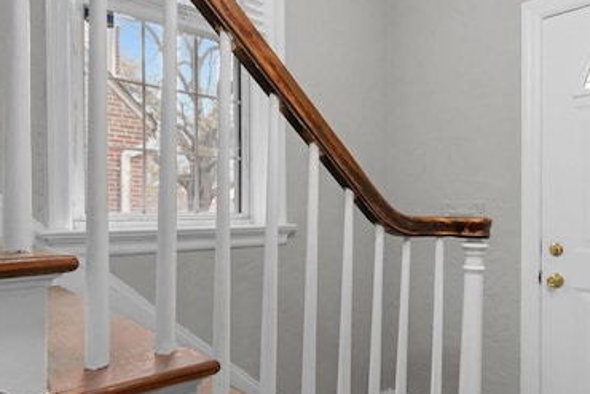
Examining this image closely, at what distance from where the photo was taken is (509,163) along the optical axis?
7.38 feet

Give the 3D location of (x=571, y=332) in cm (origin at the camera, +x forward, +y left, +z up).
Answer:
(198, -128, -63)

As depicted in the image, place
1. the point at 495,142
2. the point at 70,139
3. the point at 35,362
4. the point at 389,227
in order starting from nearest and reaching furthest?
the point at 35,362 → the point at 389,227 → the point at 70,139 → the point at 495,142

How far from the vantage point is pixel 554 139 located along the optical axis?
2.08 metres

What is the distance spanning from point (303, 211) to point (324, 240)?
0.19 m

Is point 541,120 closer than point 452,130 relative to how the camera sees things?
Yes

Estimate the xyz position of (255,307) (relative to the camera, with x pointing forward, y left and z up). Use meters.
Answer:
(2.21, 0.17, -0.51)

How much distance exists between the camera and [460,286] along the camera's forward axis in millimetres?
2449

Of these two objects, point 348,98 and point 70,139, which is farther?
point 348,98

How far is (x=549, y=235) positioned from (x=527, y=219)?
13 centimetres

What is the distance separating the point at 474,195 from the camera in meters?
2.41

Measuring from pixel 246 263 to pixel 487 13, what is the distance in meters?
1.77

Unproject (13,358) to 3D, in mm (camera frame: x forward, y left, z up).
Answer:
(671, 355, -210)

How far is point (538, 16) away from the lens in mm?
2157

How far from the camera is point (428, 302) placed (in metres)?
2.62

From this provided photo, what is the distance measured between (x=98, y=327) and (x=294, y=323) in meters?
1.68

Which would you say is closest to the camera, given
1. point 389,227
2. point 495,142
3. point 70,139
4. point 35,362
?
point 35,362

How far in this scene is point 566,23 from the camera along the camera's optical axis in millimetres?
2052

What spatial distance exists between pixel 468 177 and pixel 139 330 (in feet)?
6.31

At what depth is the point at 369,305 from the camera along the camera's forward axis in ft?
8.95

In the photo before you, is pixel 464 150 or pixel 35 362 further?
pixel 464 150

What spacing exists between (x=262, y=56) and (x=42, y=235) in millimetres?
1148

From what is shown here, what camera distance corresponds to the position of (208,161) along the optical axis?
2.25 metres
